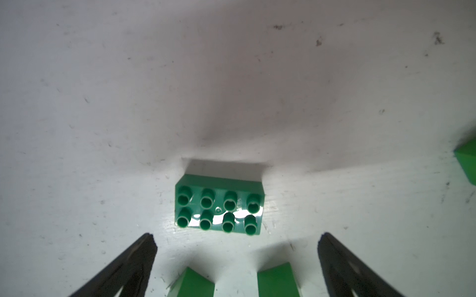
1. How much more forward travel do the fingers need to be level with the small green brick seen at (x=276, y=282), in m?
0.016 m.
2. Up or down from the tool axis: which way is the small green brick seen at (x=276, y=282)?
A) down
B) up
A)
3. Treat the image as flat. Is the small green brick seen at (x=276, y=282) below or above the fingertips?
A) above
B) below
B)
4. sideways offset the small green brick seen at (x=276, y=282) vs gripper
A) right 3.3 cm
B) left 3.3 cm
A)
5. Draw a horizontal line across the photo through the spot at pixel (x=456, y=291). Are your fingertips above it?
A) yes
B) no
A)
